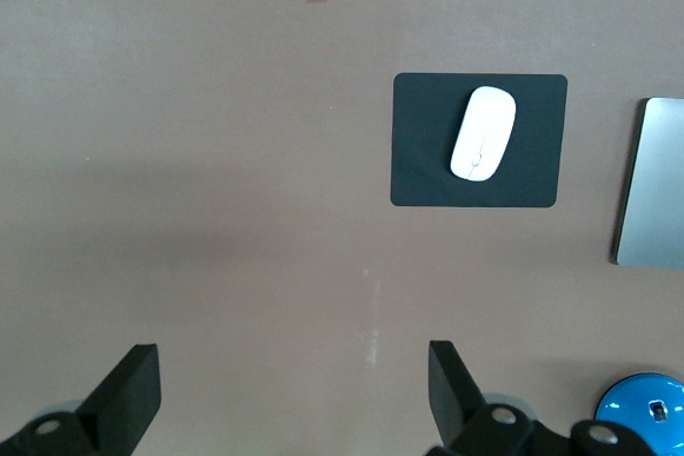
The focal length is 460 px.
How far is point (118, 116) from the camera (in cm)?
55.5
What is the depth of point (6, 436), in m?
0.639
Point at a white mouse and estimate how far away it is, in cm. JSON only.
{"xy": [490, 113], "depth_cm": 52.8}
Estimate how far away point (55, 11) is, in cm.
53.3
